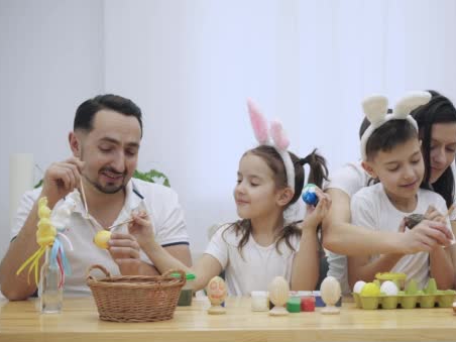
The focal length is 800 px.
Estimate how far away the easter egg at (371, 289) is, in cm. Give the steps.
Edges: (359, 292), (380, 292)
Real size: about 4.9 cm
Size in pixels = 380 - 359 = 21 px
Depth = focal length * real size / size in pixels = 800 * 4.9 / 21 = 186.7 cm
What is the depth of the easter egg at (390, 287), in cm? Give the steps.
Edges: (380, 289), (398, 289)
Real size: about 4.5 cm
Size in pixels = 398 - 380 = 18 px
Depth = focal length * real size / size in pixels = 800 * 4.5 / 18 = 200.0 cm
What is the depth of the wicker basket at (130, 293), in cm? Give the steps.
Edges: (86, 279), (183, 288)
Real size: about 19.9 cm
Size in pixels = sqrt((183 - 86)^2 + (288 - 279)^2) = 97 px
Depth = focal length * real size / size in pixels = 800 * 19.9 / 97 = 164.1 cm
